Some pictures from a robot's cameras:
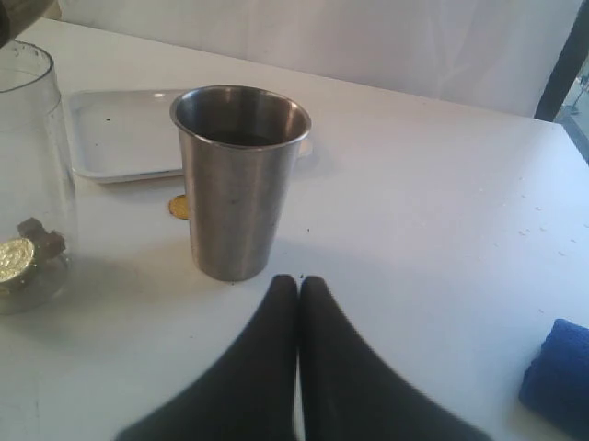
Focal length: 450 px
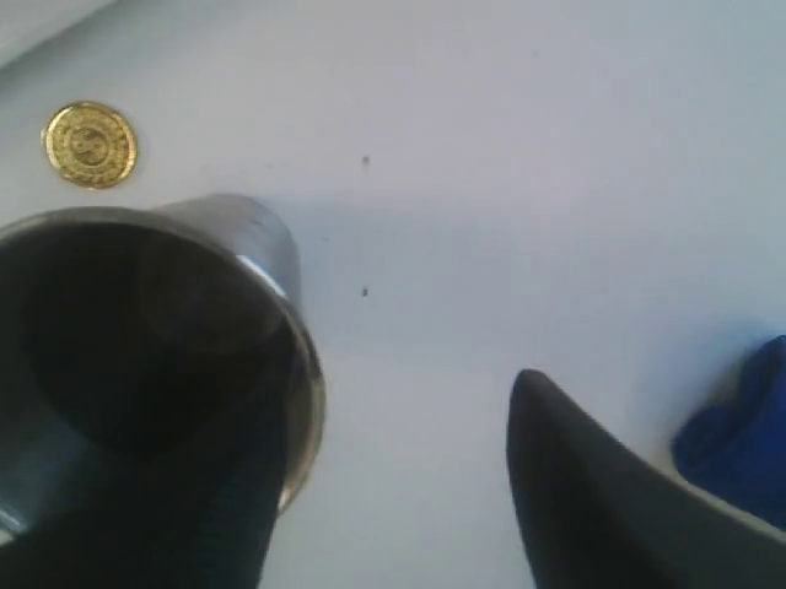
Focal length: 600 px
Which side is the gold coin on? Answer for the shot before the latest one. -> Left
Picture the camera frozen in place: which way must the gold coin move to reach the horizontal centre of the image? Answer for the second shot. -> Right
